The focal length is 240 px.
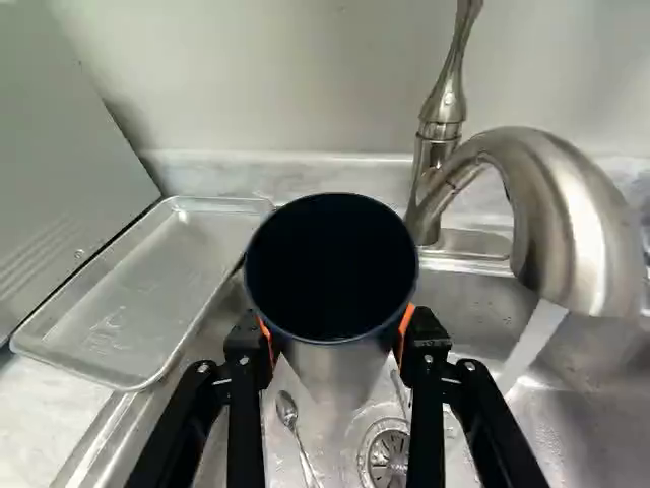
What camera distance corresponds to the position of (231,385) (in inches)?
4.35

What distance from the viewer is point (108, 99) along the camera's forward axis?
0.412 metres

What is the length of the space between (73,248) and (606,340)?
736 millimetres

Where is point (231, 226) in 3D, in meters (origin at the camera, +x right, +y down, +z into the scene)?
(-0.187, -0.050, 0.439)

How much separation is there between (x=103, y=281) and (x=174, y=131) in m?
0.279

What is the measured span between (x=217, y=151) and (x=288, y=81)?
7.23 inches

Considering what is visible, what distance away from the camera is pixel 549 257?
0.346ft

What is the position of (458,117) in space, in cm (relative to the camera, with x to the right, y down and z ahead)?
(12.3, -13.5, 24.0)

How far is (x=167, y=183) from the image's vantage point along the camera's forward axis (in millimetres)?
486

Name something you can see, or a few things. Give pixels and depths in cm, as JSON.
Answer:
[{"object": "faucet", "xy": [569, 219], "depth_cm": 10.4}, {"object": "steel cup", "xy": [332, 265], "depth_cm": 15.9}, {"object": "drain", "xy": [386, 456], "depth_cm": 37.1}]

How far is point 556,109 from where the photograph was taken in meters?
0.313

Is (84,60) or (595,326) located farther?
(84,60)

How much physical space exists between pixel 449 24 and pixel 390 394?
530 millimetres

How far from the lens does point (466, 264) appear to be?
333mm

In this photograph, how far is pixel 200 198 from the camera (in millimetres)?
465

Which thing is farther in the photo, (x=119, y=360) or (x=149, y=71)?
(x=149, y=71)

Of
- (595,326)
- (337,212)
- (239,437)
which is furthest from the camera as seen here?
(595,326)

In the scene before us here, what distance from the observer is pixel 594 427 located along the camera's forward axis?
0.318 meters
